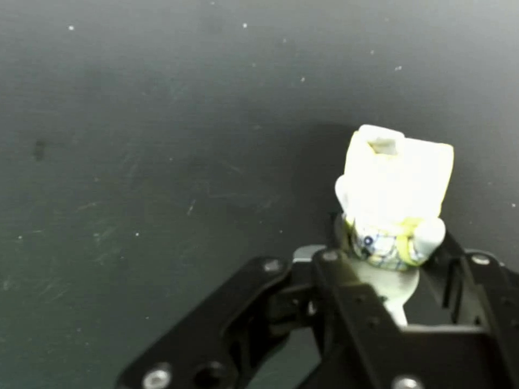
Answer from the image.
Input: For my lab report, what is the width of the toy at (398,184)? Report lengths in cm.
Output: 4.2 centimetres, roughly.
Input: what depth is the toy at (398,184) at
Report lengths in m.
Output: Roughly 0.147 metres.
